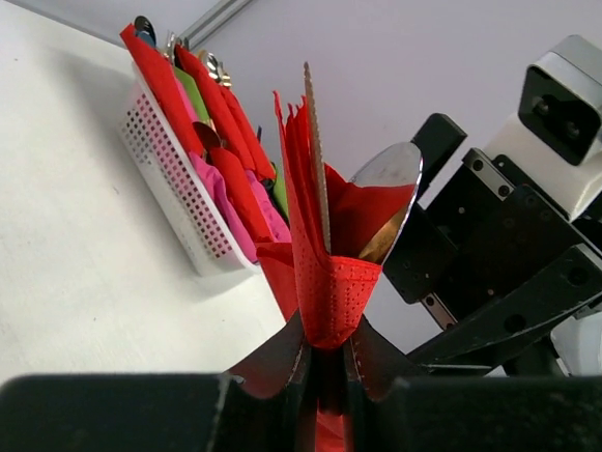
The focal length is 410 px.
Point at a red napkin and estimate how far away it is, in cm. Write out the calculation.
Position in the image: (158, 73)
Edges: (130, 23), (202, 153)
Apparent span = sqrt((202 - 130)**2 + (153 - 23)**2) = 149 px
Real span ~ 19.8 cm
Distance from the camera = focal length * real span / apparent span = 410 * 19.8 / 149 = 54.5 cm
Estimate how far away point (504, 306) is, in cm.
18.8
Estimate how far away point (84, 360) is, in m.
0.408
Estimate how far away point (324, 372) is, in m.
0.103
